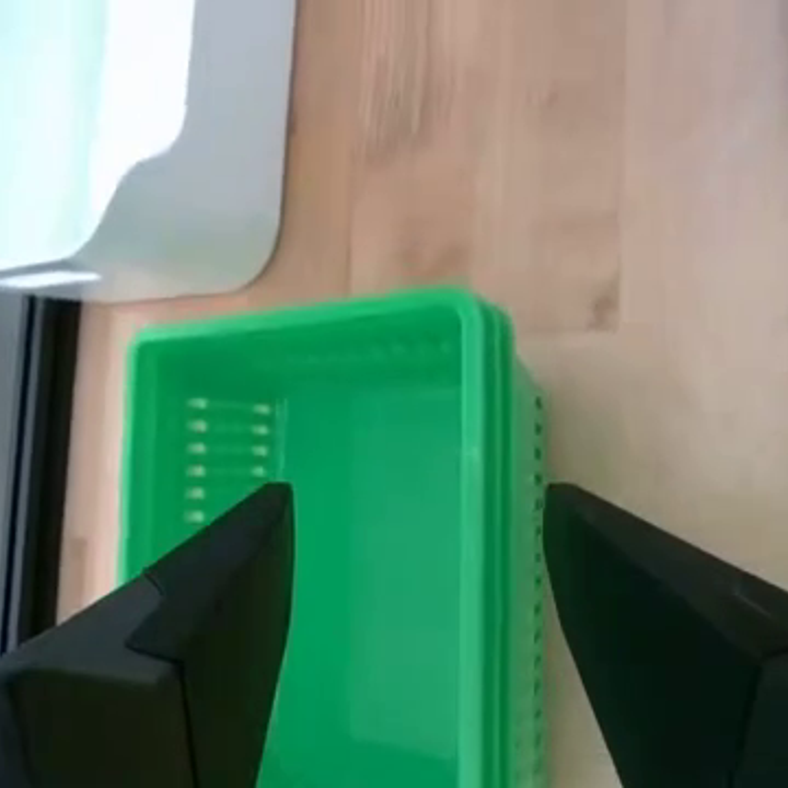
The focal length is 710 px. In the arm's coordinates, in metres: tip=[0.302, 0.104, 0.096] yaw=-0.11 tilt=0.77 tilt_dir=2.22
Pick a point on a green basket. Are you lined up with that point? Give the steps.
Green basket: at (362, 401)
Where the gripper would land if lowered straight down: (610, 525)
Error right in the image ≈ -0.076 m
Error up in the image ≈ 0.042 m
Image right, in the arm's axes = (cos(yaw), sin(yaw)) = (cos(-0.11), sin(-0.11)) = (0.994, -0.110)
Image up, in the arm's axes = (-sin(yaw), cos(yaw)) = (0.110, 0.994)
Move = error right * image right + error up * image up = -0.076 * (0.994, -0.110) + 0.042 * (0.110, 0.994) = (-0.071, 0.050) m
New position = tip + move = (0.302, 0.104) + (-0.071, 0.050) = (0.231, 0.154) m
Length of the move = sqrt((-0.071)^2 + 0.050^2) = 0.087 m
Lined up (within 0.02 m)? 0.087 >= 0.02, so no
